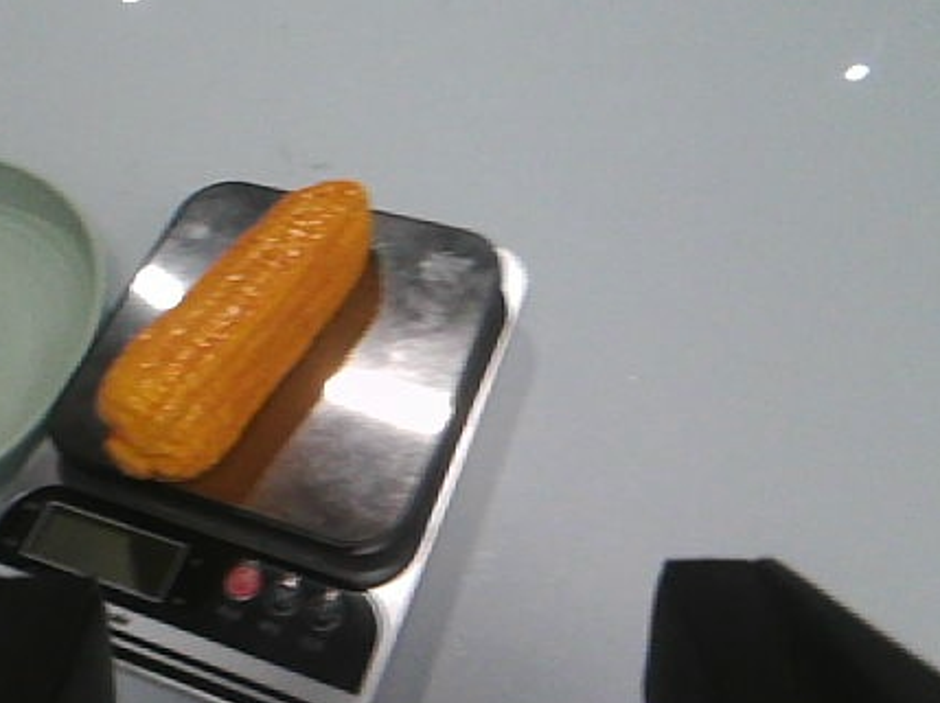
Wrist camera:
(1) If I push the corn from its left side, will it move toward the centre or away from the centre of the photo?
Options: away from the centre | toward the centre
Solution: toward the centre
(2) If the centre marker had to be moved to sit on the corn, should the marker go left or right?
Options: right | left
Solution: left
